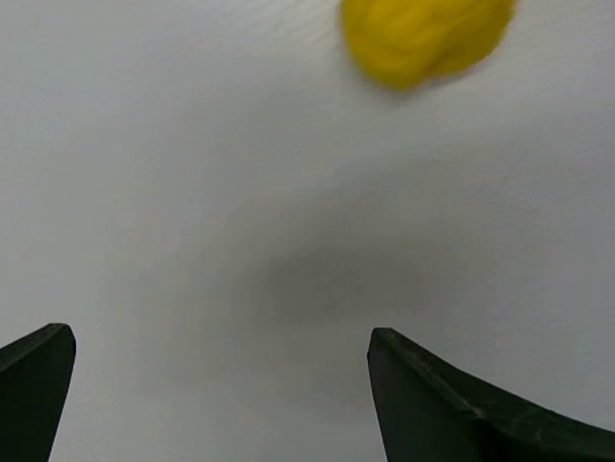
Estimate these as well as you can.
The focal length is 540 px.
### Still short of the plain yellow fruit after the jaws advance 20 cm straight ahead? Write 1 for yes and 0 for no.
0

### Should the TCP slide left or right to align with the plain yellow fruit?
Right.

